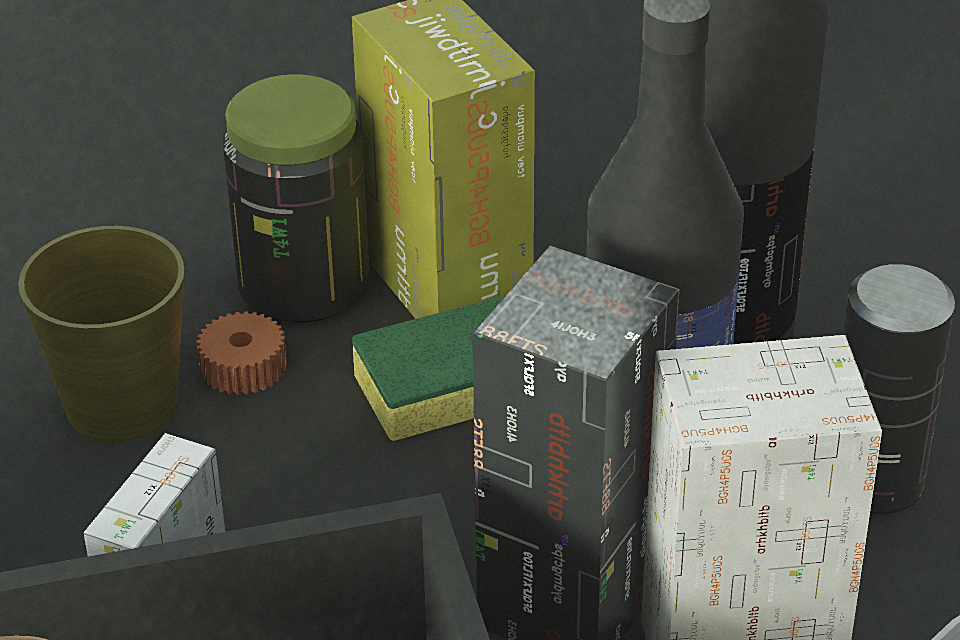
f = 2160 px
Need depth of the can at (x=900, y=370) from the camera.
[A] 74.5 cm
[B] 108.1 cm
[C] 51.4 cm
[D] 35.4 cm
[B] 108.1 cm
Need depth of the surface at (x=340, y=161) from the camera.
[A] 249.7 cm
[B] 513.9 cm
[C] 59.0 cm
[D] 121.4 cm
[D] 121.4 cm
Need depth of the box at (x=444, y=153) from the camera.
[A] 218.7 cm
[B] 117.3 cm
[B] 117.3 cm
Need depth of the cup at (x=114, y=359) from the camera.
[A] 178.5 cm
[B] 114.9 cm
[B] 114.9 cm
Need depth of the surface at (x=32, y=173) from the camera.
[A] 258.7 cm
[B] 139.7 cm
[B] 139.7 cm
Need depth of the gear at (x=241, y=353) from the camera.
[A] 440.5 cm
[B] 287.6 cm
[C] 187.8 cm
[D] 122.6 cm
[D] 122.6 cm
The surface at (x=854, y=567) vs the surface at (x=97, y=477): is the first one farther from the camera?
[A] No
[B] Yes
[A] No
